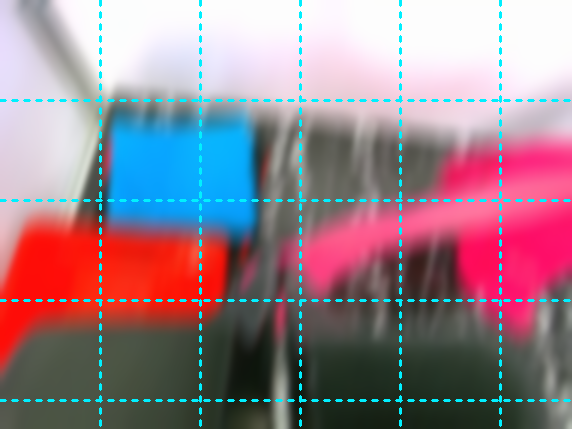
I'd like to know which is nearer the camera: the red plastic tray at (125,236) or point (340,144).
the red plastic tray at (125,236)

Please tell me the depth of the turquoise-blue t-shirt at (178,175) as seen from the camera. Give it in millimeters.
~567 mm

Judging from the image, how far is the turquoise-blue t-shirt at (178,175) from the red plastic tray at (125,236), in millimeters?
~129 mm

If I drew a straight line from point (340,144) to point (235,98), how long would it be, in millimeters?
~225 mm

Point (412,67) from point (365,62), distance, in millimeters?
~80 mm

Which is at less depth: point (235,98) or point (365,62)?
point (365,62)

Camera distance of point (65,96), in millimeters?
~598 mm

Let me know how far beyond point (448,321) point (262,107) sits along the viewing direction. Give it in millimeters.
~99 mm

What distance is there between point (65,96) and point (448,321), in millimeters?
~764 mm

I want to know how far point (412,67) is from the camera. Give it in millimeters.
~573 mm

